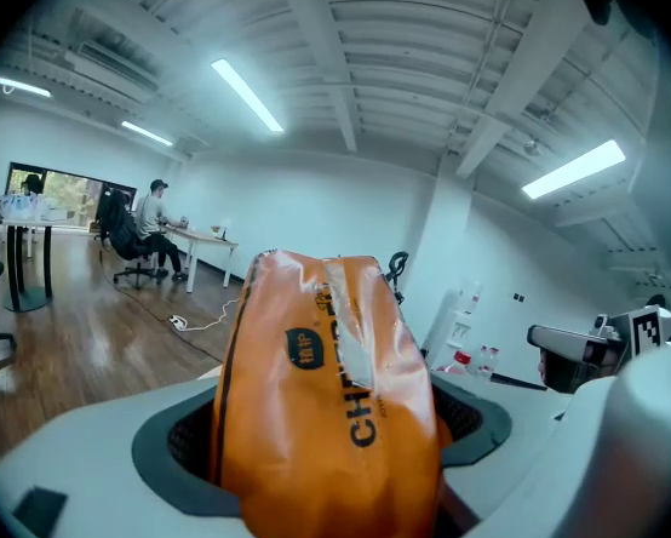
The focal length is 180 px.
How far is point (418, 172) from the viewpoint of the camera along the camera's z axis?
2.358 metres

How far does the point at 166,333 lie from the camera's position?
113.7cm

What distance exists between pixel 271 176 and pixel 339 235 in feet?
5.090

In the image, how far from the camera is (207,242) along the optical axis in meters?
1.999

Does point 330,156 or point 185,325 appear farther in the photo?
point 330,156

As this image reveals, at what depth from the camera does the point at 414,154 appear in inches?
90.89

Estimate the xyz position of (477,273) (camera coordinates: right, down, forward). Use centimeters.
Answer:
(202.5, 3.3, 224.6)

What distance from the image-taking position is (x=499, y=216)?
7.001ft

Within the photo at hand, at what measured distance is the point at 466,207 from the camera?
6.990 ft

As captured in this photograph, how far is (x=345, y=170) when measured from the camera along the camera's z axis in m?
2.572

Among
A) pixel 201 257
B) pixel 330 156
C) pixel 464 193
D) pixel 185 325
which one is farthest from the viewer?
pixel 201 257

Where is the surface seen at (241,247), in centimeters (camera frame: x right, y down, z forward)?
(-161.9, -38.3, 297.2)

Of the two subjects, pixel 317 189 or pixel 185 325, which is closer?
pixel 185 325

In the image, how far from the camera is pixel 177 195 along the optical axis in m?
3.301

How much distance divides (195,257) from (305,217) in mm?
1616

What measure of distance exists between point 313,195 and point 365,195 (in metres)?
0.776

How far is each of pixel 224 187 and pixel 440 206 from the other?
3.617 metres
